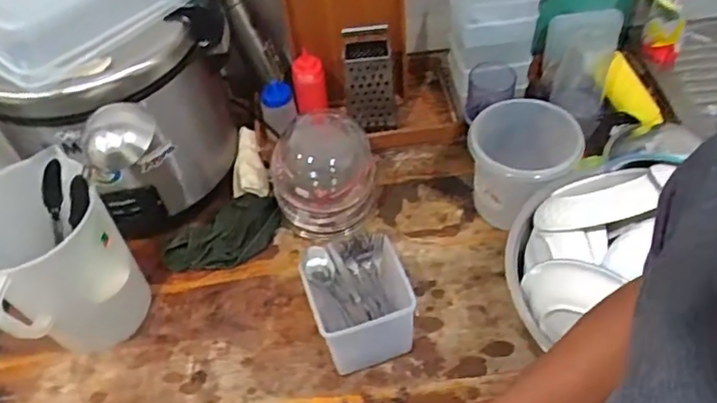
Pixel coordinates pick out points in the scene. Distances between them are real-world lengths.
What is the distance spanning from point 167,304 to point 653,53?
1.053 m

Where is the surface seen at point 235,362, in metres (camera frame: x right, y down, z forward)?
(-0.190, 0.249, 0.942)

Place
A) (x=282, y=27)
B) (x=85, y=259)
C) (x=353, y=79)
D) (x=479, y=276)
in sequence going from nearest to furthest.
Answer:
(x=85, y=259), (x=479, y=276), (x=353, y=79), (x=282, y=27)

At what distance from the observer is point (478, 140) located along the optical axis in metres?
0.964

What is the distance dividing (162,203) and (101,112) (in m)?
0.239

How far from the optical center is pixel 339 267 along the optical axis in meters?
0.887

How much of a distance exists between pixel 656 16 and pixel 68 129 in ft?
3.604

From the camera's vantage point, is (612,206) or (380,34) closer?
(612,206)

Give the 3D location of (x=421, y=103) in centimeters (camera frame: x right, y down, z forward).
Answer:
(13.0, -20.2, 125.7)

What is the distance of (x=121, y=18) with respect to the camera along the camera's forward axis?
3.334 ft

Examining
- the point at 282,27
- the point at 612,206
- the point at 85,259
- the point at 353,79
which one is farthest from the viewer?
the point at 282,27

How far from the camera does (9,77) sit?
0.802 m

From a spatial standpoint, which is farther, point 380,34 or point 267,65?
point 267,65

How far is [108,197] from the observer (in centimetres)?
97.9

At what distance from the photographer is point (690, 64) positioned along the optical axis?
1218 mm

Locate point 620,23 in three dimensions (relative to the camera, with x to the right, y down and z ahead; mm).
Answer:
(528, -359, 1226)

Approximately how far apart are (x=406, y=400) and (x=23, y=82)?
683mm

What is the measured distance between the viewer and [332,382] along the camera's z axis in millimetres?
907

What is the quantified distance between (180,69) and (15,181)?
29.2 centimetres

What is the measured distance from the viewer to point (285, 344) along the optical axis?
96.2 centimetres

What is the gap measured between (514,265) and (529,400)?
0.353 metres

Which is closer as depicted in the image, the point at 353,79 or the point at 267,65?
the point at 353,79

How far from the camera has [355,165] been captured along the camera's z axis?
3.280 feet
